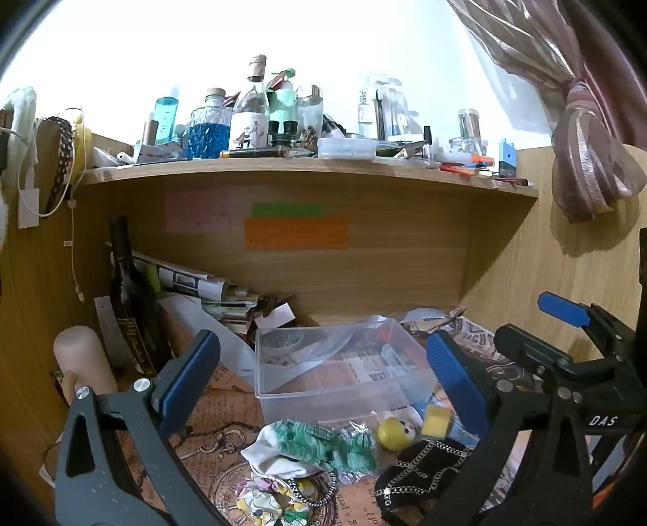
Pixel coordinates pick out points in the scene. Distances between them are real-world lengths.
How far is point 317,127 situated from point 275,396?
0.386 meters

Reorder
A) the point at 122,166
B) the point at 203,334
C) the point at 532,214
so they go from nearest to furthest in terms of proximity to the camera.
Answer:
1. the point at 203,334
2. the point at 122,166
3. the point at 532,214

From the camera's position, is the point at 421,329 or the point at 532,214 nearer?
the point at 532,214

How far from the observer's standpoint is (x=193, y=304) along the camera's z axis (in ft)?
1.160

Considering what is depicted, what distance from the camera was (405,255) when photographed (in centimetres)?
54.1

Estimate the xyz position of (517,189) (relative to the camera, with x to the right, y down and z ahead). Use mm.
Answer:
(324, -119, 308)

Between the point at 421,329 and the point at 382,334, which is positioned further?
the point at 421,329

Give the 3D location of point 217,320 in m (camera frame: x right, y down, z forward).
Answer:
(-0.174, 0.098, 0.376)

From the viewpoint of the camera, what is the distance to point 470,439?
226 millimetres

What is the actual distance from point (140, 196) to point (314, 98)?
403 mm

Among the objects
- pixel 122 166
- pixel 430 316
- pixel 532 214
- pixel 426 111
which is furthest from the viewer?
pixel 430 316

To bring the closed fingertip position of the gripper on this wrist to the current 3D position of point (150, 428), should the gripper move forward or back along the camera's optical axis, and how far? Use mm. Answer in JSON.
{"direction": "back", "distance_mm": 87}

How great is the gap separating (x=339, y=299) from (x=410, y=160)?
1.120ft

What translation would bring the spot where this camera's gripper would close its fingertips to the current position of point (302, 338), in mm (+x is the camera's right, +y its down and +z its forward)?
(-37, 104, 303)

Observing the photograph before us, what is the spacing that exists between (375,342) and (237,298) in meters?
0.272

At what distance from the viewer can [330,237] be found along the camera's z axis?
1.661ft

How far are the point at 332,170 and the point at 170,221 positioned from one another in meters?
0.372

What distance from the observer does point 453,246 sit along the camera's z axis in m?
0.553

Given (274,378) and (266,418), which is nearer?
(266,418)

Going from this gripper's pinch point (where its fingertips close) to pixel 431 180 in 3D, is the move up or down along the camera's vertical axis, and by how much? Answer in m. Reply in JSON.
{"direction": "up", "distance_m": 0.139}

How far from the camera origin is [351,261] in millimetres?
525

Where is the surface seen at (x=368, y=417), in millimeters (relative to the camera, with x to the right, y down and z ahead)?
(61, 211, 285)

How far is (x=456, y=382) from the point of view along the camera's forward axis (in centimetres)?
7.8

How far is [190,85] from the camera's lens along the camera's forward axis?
39.1cm

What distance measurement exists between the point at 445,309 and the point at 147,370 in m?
0.663

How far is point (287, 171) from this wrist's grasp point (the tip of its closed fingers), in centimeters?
19.8

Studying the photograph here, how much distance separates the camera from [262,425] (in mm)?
280
